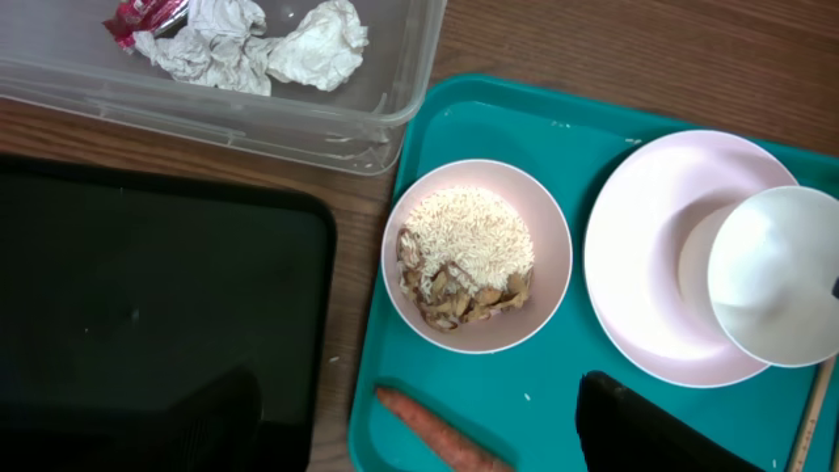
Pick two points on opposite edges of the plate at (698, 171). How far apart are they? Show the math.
Actual size ~ 18.5 cm
Edges: (663, 379), (704, 130)
Size in pixels = sqrt((704 - 663)**2 + (379 - 130)**2) = 252 px
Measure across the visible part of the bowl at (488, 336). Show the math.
Actual size ~ 12.2 cm
Edges: (477, 159), (477, 353)
Size in pixels = 353 - 159 = 194 px
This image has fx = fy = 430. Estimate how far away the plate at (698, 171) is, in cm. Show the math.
Depth = focal length * actual size / size in pixels = 430 * 18.5 / 252 = 31.6 cm
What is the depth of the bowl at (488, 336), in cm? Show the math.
Depth = focal length * actual size / size in pixels = 430 * 12.2 / 194 = 27.0 cm
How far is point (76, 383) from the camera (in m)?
0.28
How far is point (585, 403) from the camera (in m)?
0.09
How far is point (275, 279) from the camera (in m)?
0.29
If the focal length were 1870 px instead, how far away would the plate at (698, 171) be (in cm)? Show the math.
Depth = focal length * actual size / size in pixels = 1870 * 18.5 / 252 = 137.3 cm
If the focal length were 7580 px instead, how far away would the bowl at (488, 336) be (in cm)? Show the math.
Depth = focal length * actual size / size in pixels = 7580 * 12.2 / 194 = 476.7 cm
